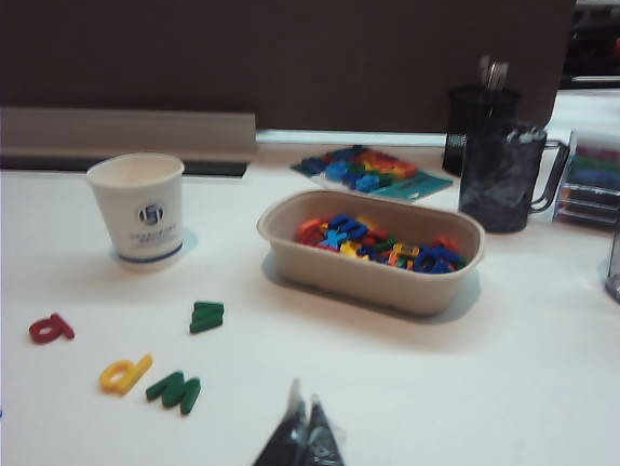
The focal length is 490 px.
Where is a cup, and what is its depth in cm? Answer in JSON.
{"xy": [135, 186], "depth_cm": 38.5}
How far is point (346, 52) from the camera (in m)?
0.67
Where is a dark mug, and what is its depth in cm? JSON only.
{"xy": [504, 150], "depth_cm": 46.0}
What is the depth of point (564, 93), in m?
1.02
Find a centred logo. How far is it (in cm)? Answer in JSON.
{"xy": [152, 211], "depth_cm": 40.4}
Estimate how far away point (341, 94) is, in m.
0.69
